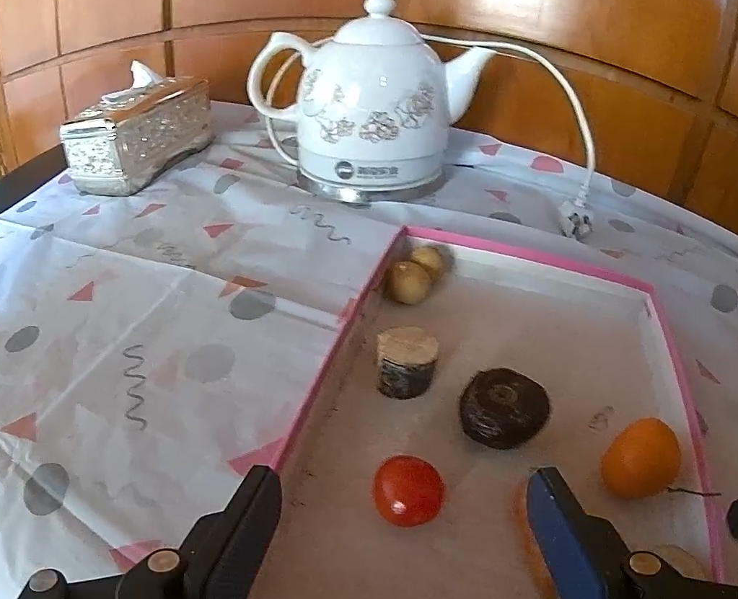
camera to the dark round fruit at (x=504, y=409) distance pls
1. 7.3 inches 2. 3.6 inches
1. 7.3 inches

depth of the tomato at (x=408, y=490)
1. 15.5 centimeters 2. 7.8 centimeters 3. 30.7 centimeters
1. 15.5 centimeters

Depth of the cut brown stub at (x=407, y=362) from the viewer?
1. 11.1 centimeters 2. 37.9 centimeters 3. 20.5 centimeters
3. 20.5 centimeters

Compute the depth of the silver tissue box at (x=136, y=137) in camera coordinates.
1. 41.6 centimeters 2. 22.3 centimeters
1. 41.6 centimeters

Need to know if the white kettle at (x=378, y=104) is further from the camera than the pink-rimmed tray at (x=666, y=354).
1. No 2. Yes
2. Yes

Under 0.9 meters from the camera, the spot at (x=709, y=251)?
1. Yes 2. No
1. Yes

